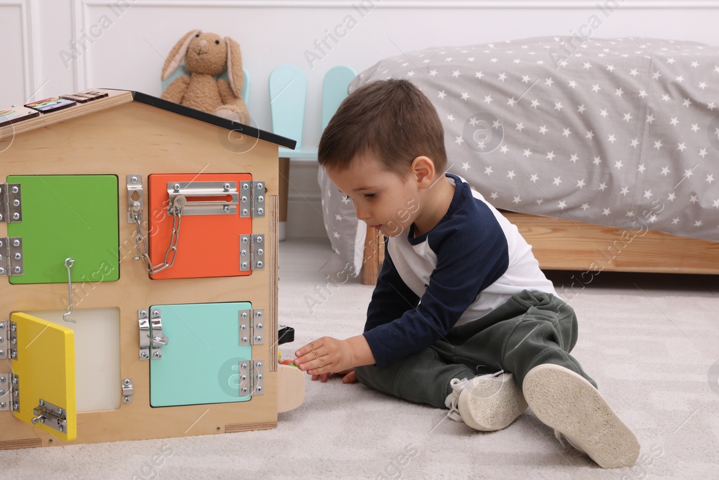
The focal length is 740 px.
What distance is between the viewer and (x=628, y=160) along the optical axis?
1591 mm

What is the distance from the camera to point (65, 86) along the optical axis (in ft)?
8.90

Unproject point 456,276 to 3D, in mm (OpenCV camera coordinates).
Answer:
(124, 47, 950)

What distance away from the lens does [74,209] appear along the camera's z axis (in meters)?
0.79

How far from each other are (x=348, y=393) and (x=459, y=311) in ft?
0.65

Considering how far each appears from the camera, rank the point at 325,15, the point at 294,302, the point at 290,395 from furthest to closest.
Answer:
the point at 325,15
the point at 294,302
the point at 290,395

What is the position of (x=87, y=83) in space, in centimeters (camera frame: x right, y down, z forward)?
(-99, -57, 270)

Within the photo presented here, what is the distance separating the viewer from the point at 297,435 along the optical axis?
2.81 ft

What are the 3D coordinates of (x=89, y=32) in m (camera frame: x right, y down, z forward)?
(-0.96, -0.74, 2.66)

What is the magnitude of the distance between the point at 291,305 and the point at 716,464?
0.92m

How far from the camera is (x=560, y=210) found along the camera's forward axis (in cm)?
162

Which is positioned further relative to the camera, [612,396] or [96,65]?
[96,65]

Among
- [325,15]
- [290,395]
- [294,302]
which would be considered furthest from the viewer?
[325,15]

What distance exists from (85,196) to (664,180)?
123 centimetres

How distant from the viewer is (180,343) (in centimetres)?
84

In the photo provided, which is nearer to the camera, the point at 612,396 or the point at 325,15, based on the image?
the point at 612,396

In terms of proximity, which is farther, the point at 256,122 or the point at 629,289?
the point at 256,122

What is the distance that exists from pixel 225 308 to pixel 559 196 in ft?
3.21

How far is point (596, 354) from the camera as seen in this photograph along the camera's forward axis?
1192 millimetres

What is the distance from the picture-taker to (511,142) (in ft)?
5.34

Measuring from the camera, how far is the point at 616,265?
5.44 feet

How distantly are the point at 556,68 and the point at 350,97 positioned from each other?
826mm

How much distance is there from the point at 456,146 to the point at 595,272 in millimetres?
509
